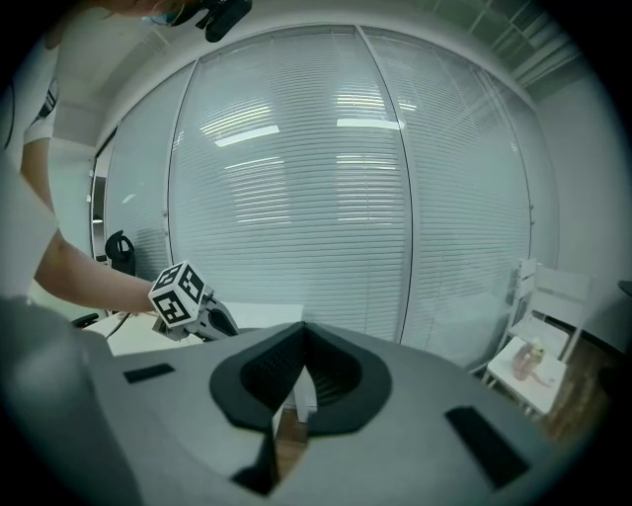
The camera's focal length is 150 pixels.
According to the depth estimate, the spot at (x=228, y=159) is 52.0 cm from the camera.
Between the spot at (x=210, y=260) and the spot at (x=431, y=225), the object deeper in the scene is the spot at (x=210, y=260).
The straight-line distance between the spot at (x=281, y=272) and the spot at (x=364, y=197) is 41.8 cm.
